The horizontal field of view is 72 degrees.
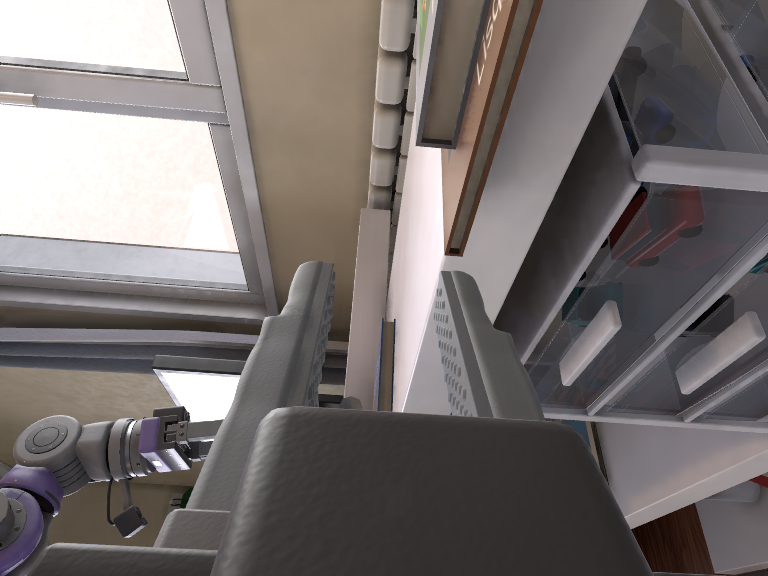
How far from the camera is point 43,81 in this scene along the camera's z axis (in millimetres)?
851

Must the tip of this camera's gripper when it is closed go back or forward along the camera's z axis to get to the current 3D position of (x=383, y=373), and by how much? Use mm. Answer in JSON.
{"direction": "forward", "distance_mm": 376}

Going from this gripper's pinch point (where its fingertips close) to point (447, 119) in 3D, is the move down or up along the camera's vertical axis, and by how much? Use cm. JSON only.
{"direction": "up", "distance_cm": 6.0}

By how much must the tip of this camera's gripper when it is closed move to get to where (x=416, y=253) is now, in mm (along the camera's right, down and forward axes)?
(24, -26, 225)

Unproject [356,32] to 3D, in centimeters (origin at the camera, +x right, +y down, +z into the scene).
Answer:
(-4.0, -36.9, 76.0)

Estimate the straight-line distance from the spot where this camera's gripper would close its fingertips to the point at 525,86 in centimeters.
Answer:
8.4

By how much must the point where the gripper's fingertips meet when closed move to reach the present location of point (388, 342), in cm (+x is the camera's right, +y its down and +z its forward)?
(0.4, 5.8, 39.8)

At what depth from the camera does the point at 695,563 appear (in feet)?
3.589

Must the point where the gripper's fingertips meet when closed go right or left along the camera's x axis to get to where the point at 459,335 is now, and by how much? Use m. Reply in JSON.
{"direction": "right", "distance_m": 0.018}

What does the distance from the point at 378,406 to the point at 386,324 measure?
9.7 centimetres

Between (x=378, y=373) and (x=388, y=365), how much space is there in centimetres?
1.9

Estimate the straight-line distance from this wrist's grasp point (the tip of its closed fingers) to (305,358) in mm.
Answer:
59

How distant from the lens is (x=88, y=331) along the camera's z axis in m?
1.406

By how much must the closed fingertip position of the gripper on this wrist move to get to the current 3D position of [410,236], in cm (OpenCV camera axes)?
(2.3, -4.6, 29.4)

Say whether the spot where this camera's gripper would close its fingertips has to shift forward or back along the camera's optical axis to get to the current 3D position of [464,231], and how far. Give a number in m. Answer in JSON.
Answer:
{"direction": "forward", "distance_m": 0.026}

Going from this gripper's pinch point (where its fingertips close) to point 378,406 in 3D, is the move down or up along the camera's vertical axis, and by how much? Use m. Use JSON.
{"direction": "down", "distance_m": 0.117}

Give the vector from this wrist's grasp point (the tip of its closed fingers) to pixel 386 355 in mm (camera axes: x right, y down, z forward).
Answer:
(2, 71, 388)

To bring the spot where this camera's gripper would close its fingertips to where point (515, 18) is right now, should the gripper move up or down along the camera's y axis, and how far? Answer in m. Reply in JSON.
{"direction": "up", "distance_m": 0.067}

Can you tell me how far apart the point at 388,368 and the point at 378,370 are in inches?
0.93

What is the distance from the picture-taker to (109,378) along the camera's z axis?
1798mm
